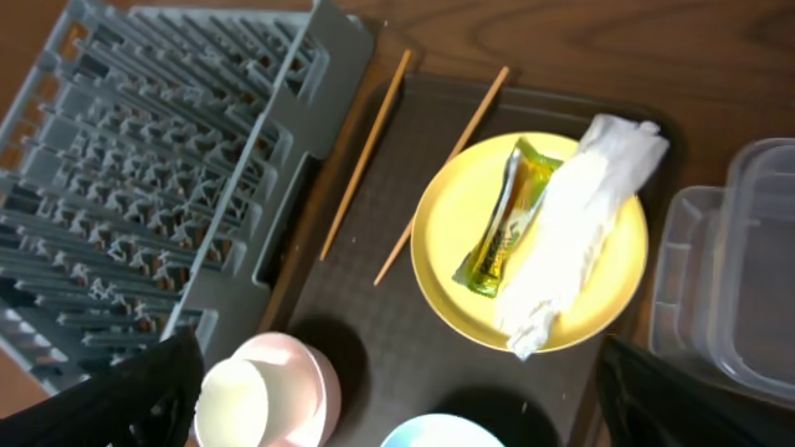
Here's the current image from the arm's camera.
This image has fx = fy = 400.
Relative to the TCP, is the yellow plate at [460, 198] off to the right? (Y/N) Y
